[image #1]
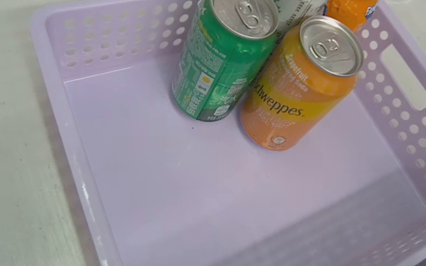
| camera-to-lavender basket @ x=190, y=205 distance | 32.2 centimeters. |
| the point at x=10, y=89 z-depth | 31.0 centimeters. |
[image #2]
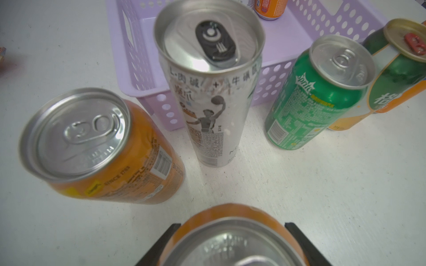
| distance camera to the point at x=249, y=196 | 18.8 centimeters. |
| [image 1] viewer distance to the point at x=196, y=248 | 30.9 centimeters. |
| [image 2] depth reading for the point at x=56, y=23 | 27.2 centimeters. |
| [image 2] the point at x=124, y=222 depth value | 16.8 centimeters. |
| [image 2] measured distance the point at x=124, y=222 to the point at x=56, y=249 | 6.6 centimeters. |
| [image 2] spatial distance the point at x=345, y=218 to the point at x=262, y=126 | 15.3 centimeters. |
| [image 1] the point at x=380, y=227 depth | 37.9 centimeters. |
